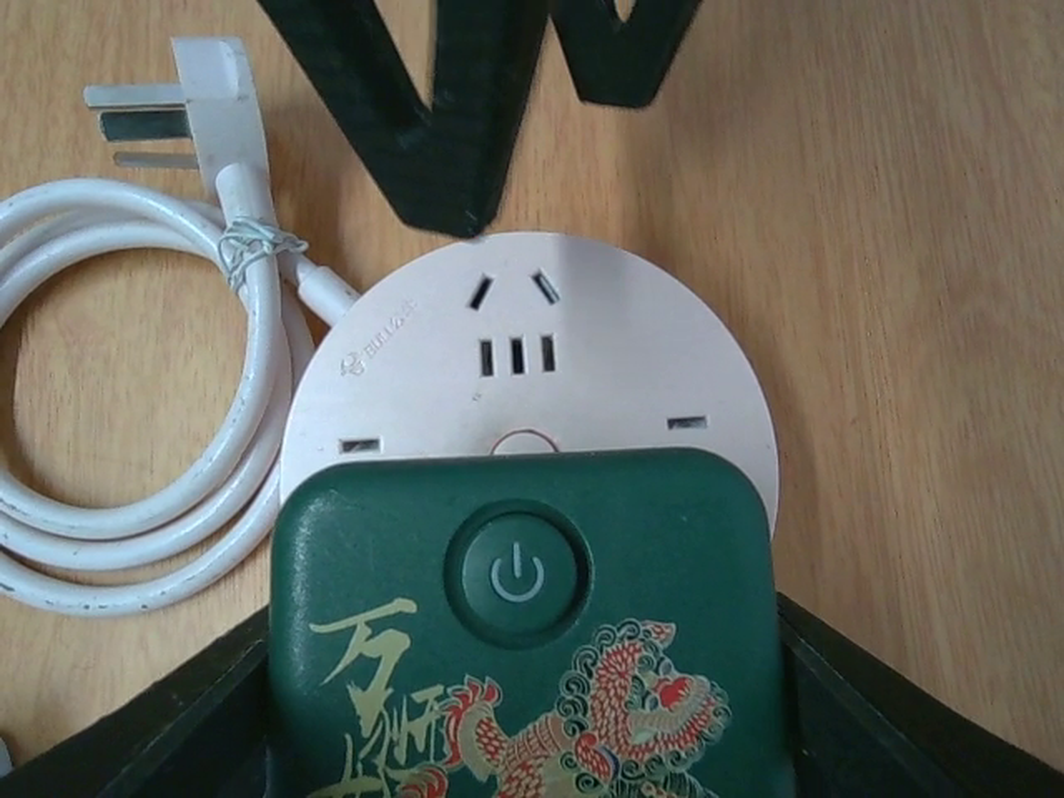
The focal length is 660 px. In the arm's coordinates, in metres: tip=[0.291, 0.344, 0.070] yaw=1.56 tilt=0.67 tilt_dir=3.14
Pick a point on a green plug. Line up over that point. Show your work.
Green plug: at (524, 649)
Going straight down, the gripper lands at: (531, 626)
Error right in the image ≈ -0.001 m
Error up in the image ≈ 0.001 m
Image right, in the arm's axes = (cos(yaw), sin(yaw)) = (cos(1.56), sin(1.56)) = (0.011, 1.000)
Image up, in the arm's axes = (-sin(yaw), cos(yaw)) = (-1.000, 0.011)
Move = error right × image right + error up × image up = -0.001 × (0.011, 1.000) + 0.001 × (-1.000, 0.011) = (-0.001, -0.001) m
New position = tip + move = (0.291, 0.344) + (-0.001, -0.001) = (0.290, 0.343) m
Distance to move = √((-0.001)² + (-0.001)²) = 0.001 m
Lined up before the move (within 0.02 m)? 0.001 < 0.02, so yes
